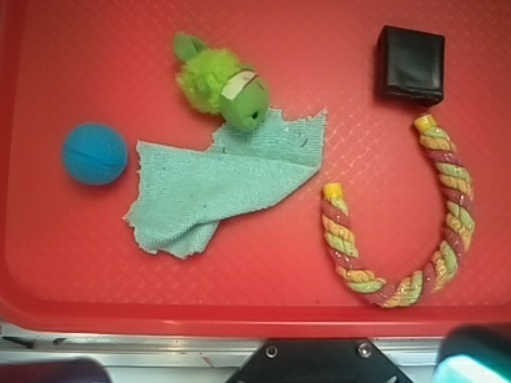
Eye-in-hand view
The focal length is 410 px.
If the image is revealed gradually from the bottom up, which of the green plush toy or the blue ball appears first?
the blue ball
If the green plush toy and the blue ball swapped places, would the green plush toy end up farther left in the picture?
yes
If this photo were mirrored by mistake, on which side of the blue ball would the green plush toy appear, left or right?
left
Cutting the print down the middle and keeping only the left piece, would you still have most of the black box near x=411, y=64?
no
